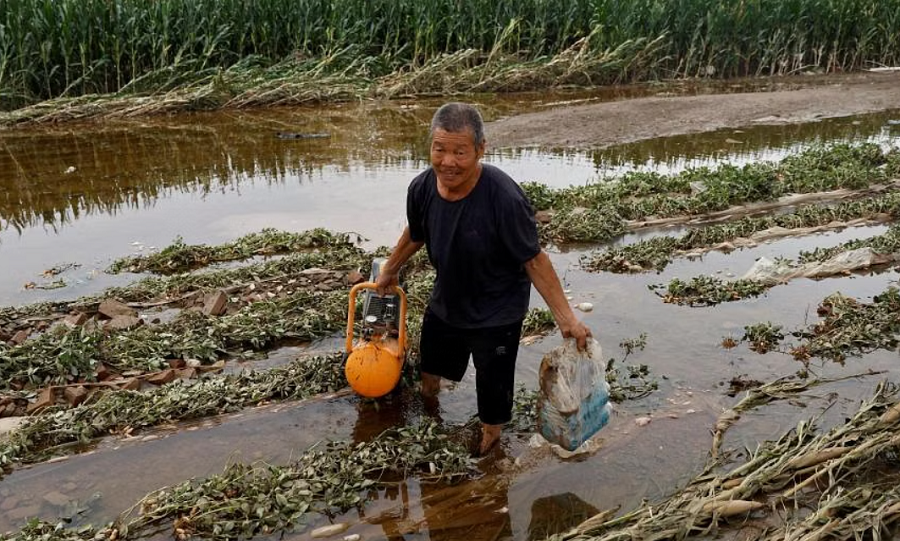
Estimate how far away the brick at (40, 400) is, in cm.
436.7
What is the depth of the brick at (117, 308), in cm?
561.3
